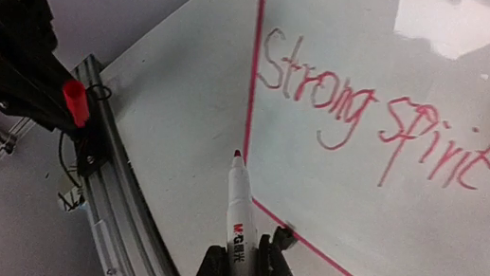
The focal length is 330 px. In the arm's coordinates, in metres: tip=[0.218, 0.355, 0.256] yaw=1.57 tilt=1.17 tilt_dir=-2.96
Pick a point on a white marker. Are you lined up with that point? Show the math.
White marker: pixel (240, 231)
Spot straight below the gripper: (249, 257)
Error right in the image ≈ -0.001 m
Error up in the image ≈ 0.008 m
Image right, in the arm's axes = (cos(yaw), sin(yaw)) = (cos(1.57), sin(1.57)) = (0.001, 1.000)
Image up, in the arm's axes = (-sin(yaw), cos(yaw)) = (-1.000, 0.001)
Move = error right × image right + error up × image up = -0.001 × (0.001, 1.000) + 0.008 × (-1.000, 0.001) = (-0.008, -0.001) m
New position = tip + move = (0.218, 0.355) + (-0.008, -0.001) = (0.210, 0.354) m
Distance to move = √((-0.008)² + (-0.001)²) = 0.008 m
Lined up (within 0.02 m)? 0.008 < 0.02, so yes
